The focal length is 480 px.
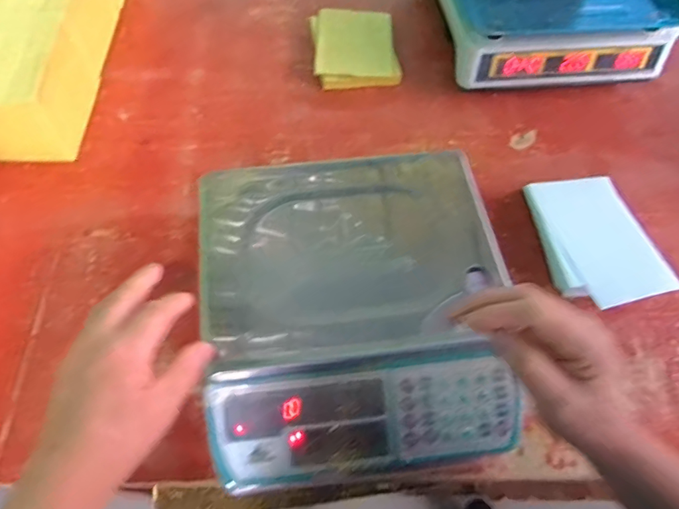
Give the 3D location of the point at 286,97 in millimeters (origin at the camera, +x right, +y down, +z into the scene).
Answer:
(-80, -235, 713)

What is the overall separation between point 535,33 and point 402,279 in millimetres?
448

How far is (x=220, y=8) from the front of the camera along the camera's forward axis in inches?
31.00

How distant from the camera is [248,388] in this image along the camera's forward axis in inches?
16.97

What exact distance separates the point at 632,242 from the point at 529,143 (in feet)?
0.645

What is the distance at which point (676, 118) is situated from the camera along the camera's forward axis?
2.429ft

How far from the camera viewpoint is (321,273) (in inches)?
18.93

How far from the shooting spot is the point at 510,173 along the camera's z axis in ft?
2.220

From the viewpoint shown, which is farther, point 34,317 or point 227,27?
point 227,27

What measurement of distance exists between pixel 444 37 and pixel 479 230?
1.401ft

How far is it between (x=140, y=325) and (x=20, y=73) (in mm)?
448

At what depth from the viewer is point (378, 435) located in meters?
0.452

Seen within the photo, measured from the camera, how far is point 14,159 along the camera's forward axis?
61.9 centimetres

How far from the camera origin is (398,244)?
0.482 meters

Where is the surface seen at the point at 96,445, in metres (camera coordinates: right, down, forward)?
(-0.137, 0.107, 0.264)

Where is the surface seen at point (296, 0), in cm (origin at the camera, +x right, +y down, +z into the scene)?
(-7.4, -43.6, 82.2)

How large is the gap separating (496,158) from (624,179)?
0.577 feet

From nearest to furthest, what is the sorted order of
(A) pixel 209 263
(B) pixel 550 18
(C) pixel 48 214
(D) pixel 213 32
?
1. (A) pixel 209 263
2. (C) pixel 48 214
3. (B) pixel 550 18
4. (D) pixel 213 32

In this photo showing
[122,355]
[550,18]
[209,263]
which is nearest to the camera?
[122,355]

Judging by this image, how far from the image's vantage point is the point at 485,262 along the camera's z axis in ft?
1.587

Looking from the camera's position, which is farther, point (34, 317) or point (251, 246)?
point (34, 317)

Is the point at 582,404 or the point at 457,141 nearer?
the point at 582,404

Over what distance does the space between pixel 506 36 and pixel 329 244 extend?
42.1 cm
